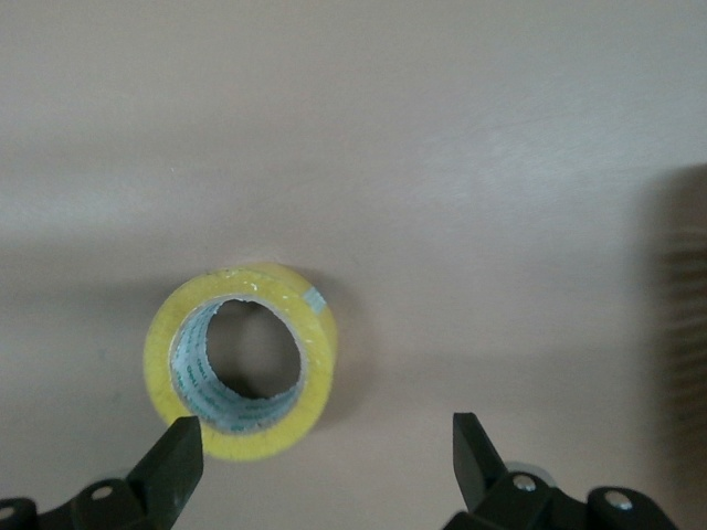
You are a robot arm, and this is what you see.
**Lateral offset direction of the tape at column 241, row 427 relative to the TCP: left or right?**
left

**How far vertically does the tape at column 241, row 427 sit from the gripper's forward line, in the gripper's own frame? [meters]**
down: 0.040

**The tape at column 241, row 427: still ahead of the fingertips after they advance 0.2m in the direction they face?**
No

